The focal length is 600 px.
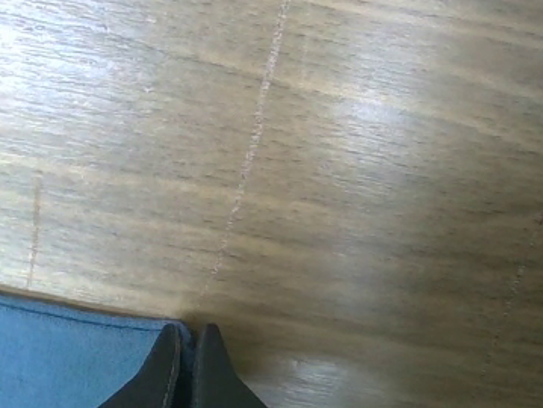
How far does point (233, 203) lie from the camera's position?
0.145m

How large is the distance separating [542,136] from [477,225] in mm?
24

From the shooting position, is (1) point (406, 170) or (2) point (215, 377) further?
(1) point (406, 170)

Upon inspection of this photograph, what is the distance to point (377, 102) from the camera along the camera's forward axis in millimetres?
140

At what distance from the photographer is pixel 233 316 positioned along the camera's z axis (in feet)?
0.499

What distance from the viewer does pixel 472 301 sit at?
0.151 m

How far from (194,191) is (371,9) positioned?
5.6cm

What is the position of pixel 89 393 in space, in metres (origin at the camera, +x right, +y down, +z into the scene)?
(-0.049, 0.051, 0.154)

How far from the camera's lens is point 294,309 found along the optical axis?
152 millimetres

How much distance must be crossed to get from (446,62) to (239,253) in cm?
6.4

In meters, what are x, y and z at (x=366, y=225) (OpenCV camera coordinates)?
(0.023, 0.006, 0.147)

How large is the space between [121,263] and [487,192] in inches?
3.54

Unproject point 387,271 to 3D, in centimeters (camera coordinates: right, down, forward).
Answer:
(2.8, 1.7, 14.9)

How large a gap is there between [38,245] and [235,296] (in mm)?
52

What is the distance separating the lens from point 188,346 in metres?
0.140

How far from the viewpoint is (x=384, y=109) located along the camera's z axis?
0.140m

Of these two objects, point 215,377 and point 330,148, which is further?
point 330,148

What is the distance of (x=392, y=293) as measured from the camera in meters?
0.150

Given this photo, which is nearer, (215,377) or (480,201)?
(215,377)

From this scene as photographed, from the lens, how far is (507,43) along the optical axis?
0.450 feet

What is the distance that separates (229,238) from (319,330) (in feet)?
0.110
